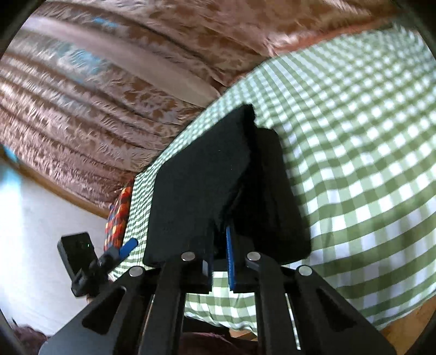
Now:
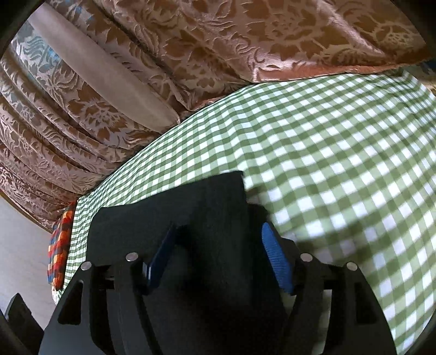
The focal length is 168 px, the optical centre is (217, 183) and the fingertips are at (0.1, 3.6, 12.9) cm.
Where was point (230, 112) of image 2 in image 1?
[257, 82]
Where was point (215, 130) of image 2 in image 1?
[248, 98]
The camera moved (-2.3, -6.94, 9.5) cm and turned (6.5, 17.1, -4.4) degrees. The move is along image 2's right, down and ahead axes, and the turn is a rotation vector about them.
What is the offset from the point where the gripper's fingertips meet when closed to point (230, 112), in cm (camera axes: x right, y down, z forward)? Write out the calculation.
Same point in image 1: (257, 82)
Lens distortion: too large to triangulate
Depth ~ 31.3 cm
Right of the camera ~ 2.7 cm
Down from the camera ~ -14.1 cm
Offset = (right, down, depth) - fingertips = (2.7, -14.1, 31.3) - (0.1, 3.6, 12.9) = (2.6, -17.7, 18.4) cm
Between the fingers? no
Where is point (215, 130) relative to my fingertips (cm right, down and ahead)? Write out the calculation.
Same point in image 1: (248, 98)
Lens distortion: too large to triangulate
Depth ~ 30.8 cm
Right of the camera ~ -0.4 cm
Down from the camera ~ -9.9 cm
Offset = (right, down, depth) - fingertips = (-0.4, -9.9, 30.8) - (0.1, 3.6, 12.9) = (-0.5, -13.5, 17.9) cm
Between the fingers? no
